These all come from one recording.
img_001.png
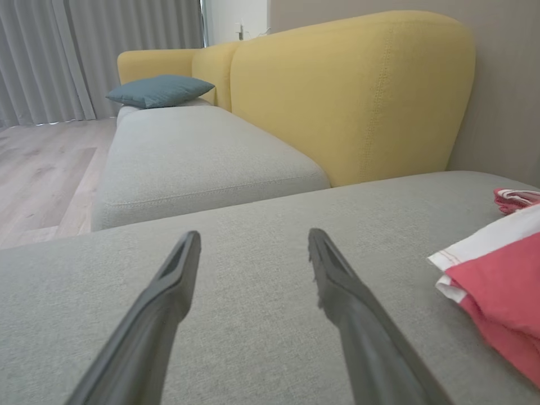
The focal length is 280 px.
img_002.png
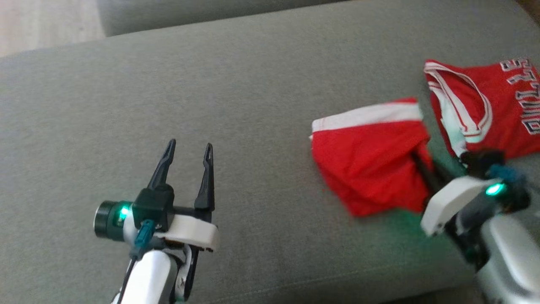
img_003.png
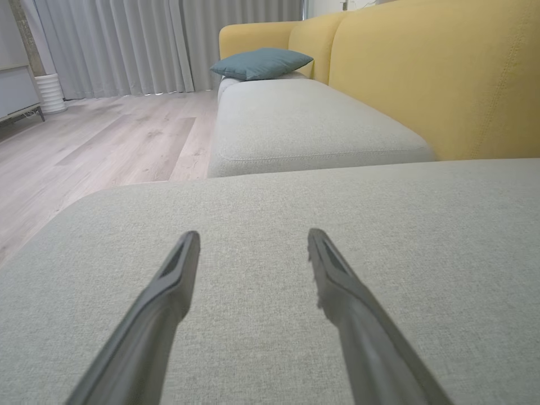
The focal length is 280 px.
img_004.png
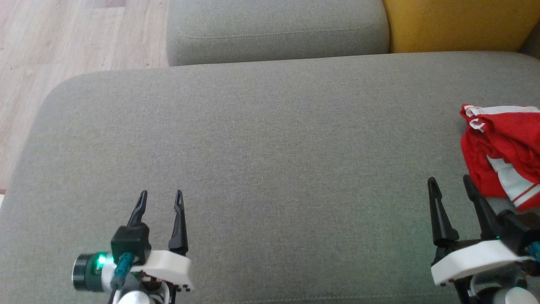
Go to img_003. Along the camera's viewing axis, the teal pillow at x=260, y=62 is 162 cm out.
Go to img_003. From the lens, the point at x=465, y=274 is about 26 cm away.
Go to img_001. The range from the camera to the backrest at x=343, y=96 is 68 cm.
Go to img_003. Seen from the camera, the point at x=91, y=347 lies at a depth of 21 cm.
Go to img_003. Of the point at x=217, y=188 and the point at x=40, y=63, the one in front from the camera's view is the point at x=217, y=188.
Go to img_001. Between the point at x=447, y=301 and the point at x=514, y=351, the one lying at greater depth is the point at x=447, y=301.
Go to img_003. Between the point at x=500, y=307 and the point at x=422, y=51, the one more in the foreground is the point at x=500, y=307.
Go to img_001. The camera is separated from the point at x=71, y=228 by 104 cm.
